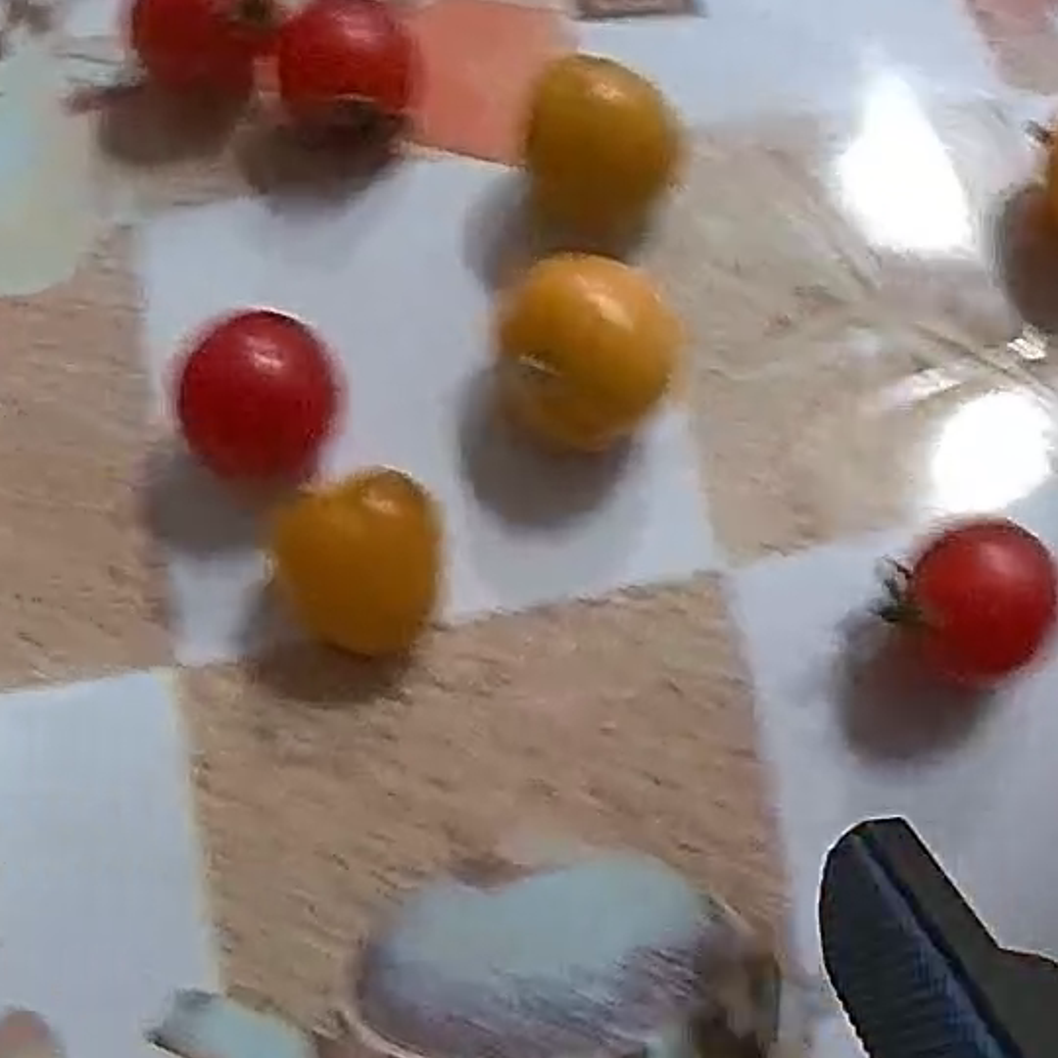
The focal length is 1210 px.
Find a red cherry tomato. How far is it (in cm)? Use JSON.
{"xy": [255, 386], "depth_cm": 13.5}
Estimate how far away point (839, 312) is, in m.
0.151
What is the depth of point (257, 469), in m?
0.138
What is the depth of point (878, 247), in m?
0.154
